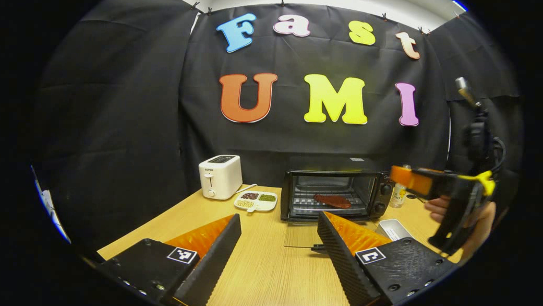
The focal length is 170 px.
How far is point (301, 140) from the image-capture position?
793 millimetres

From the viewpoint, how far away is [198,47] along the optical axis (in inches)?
28.36

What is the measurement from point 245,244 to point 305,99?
2.383ft

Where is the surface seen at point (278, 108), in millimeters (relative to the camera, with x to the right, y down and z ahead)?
(32, -246, 785)

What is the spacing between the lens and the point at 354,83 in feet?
2.307

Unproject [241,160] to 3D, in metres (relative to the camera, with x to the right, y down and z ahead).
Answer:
(-0.152, 0.042, 0.842)

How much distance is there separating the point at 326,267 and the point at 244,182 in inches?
25.83

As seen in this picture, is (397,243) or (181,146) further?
(181,146)

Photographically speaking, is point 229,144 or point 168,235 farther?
point 229,144

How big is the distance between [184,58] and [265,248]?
108.6 centimetres

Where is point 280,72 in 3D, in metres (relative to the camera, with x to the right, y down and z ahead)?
(0.043, -0.467, 0.762)

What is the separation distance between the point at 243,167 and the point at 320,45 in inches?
34.06

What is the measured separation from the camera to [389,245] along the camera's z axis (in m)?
0.062

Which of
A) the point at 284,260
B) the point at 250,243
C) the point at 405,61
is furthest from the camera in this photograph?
the point at 405,61

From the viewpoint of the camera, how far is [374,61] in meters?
0.662

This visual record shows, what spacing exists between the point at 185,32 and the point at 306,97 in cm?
86.9

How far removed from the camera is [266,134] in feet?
2.648

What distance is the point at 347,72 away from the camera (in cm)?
71.1

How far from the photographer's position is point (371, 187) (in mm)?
416

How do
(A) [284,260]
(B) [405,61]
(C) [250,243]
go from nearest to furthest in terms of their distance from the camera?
(A) [284,260], (C) [250,243], (B) [405,61]

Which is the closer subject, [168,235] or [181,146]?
[168,235]

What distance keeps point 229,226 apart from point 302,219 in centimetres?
39.7

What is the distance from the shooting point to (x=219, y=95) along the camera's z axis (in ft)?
2.660
